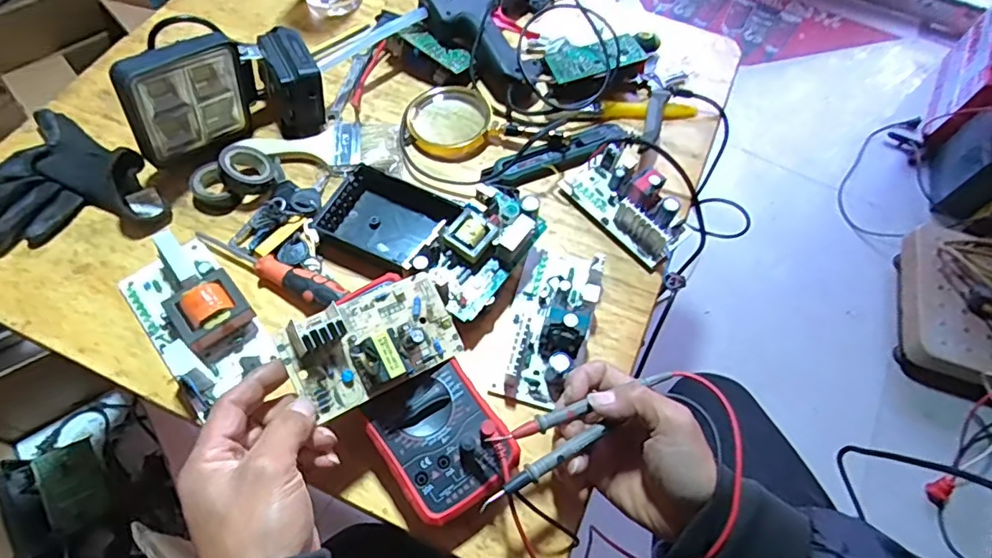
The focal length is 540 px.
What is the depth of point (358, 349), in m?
0.369
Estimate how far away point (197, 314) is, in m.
0.438
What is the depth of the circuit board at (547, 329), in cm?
46.9
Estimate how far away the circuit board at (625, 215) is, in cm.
53.3
